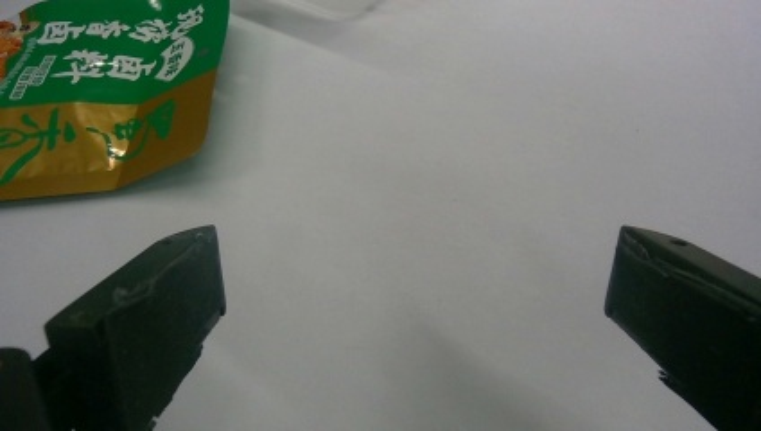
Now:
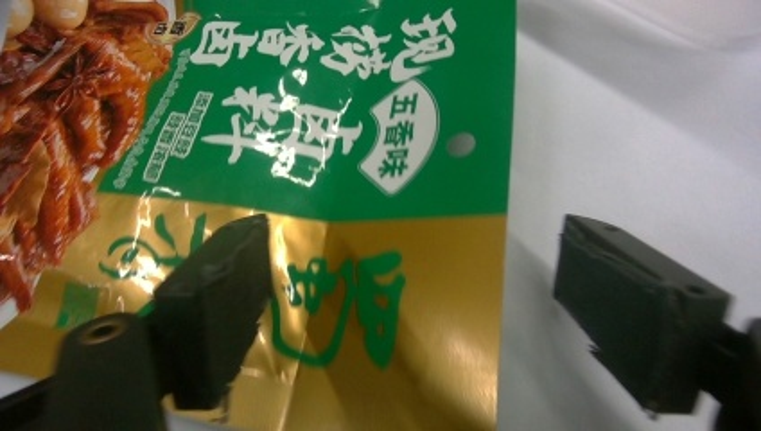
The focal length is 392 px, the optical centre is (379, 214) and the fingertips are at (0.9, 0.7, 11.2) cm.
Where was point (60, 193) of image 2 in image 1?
out of view
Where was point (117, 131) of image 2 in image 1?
out of view
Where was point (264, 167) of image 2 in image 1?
[96, 84]
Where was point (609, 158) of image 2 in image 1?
[295, 65]
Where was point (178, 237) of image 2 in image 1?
[40, 123]
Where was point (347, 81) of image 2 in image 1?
[146, 44]
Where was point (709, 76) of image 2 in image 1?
[343, 30]
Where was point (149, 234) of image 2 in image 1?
[18, 124]
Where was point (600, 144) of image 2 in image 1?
[291, 60]
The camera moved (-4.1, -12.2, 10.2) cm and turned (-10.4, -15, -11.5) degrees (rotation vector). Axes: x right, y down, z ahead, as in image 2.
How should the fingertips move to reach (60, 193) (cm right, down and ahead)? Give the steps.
In image 1: out of view, so can't triangulate
Estimated depth ≈ 13.2 cm
Right of the camera ≈ -10.9 cm
Down from the camera ≈ -0.7 cm
From the fingertips = (right, down, depth) − fingertips = (-10.9, -0.7, 13.2) − (0.9, 0.7, 11.2) = (-11.8, -1.4, 2.0) cm
Is that point where the fingertips would close? no
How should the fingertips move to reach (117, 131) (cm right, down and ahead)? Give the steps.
In image 1: out of view, so can't triangulate
Estimated depth ≈ 13.9 cm
Right of the camera = (x − centre x) × depth ÷ focal length = (117 − 379) × 13.9 ÷ 392 = -9.3 cm
Down from the camera = (y − centre y) × depth ÷ focal length = (131 − 214) × 13.9 ÷ 392 = -2.9 cm
From the fingertips = (right, down, depth) − fingertips = (-9.3, -2.9, 13.9) − (0.9, 0.7, 11.2) = (-10.2, -3.6, 2.7) cm
Is that point where the fingertips would close? no
